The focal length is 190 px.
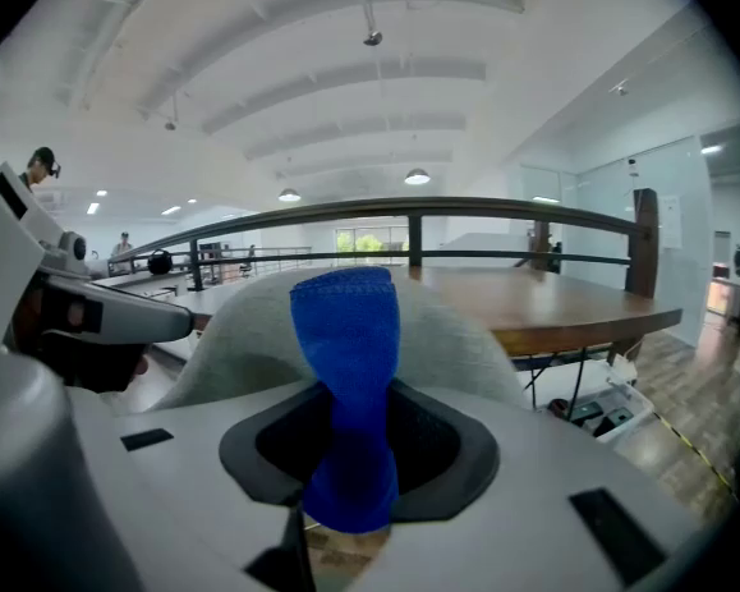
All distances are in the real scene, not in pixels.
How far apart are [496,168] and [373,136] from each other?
2.76 metres

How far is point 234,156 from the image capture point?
3.52 meters

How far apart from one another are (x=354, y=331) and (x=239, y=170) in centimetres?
601.3

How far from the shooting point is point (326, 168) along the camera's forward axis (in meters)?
4.87

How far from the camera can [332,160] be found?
14.856 feet

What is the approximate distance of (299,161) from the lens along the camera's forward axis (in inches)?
173.79

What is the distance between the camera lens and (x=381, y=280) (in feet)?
0.29

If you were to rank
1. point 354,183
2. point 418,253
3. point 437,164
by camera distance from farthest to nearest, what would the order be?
point 354,183, point 437,164, point 418,253

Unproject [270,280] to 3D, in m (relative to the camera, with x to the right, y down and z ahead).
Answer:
(-0.095, -0.014, 0.171)

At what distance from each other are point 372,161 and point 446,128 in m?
2.16

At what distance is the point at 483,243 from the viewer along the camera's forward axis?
6.765 ft

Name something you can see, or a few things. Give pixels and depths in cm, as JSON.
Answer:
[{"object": "blue knitted cloth", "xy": [348, 380], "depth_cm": 9.0}]

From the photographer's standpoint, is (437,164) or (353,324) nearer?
(353,324)

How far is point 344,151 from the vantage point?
418.2cm

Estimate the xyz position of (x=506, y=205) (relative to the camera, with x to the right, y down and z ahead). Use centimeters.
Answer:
(57.8, -36.9, 67.3)

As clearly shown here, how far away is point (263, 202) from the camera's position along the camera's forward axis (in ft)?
16.50

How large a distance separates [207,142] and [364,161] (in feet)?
13.15

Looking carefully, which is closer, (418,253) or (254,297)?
(254,297)
